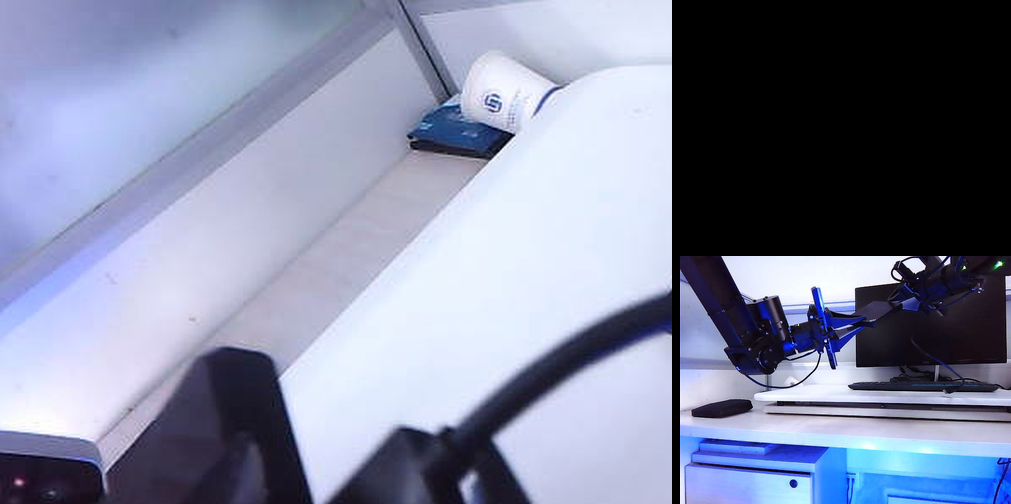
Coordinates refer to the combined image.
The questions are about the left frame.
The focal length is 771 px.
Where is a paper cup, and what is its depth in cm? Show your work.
Position in the image: (506, 95)
Opposite edges: (488, 125), (522, 65)
Apparent size = sqrt((522 - 488)^2 + (125 - 65)^2) = 69 px
True size: about 6.5 cm
Distance from the camera = focal length * true size / apparent size = 771 * 6.5 / 69 = 72.6 cm
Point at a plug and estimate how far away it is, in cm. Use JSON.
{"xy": [409, 481], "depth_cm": 9.5}
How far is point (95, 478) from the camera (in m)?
0.23
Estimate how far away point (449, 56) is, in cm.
85.4
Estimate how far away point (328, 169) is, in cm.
80.4
